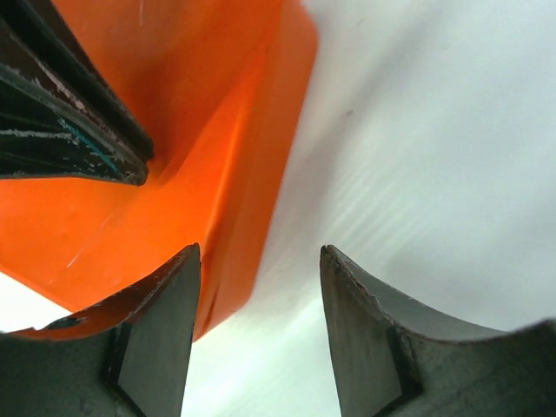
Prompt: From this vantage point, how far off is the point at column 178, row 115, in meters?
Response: The point at column 178, row 115 sits about 0.165 m away.

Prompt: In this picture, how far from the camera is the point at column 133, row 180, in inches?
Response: I'd estimate 6.2 in.

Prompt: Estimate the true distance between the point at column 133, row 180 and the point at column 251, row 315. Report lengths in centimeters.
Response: Around 11.3 cm.

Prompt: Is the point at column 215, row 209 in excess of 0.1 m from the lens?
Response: Yes

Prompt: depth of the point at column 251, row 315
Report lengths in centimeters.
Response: Roughly 22.7 cm.

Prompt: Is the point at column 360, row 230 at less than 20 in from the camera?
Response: Yes

